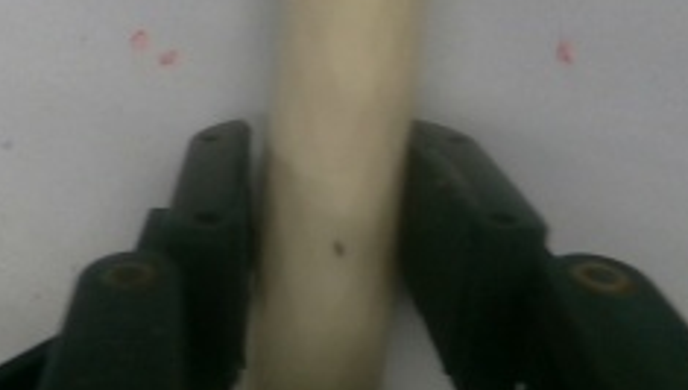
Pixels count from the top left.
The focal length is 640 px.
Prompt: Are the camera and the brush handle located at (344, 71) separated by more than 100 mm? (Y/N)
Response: N

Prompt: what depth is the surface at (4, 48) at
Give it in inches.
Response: It's 4.2 in away.

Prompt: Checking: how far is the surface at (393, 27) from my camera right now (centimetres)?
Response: That's 8.5 cm.

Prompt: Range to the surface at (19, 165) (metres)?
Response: Its depth is about 0.106 m.

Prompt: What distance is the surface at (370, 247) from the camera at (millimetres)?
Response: It's about 85 mm away.

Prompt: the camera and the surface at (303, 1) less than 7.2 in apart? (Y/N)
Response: Y

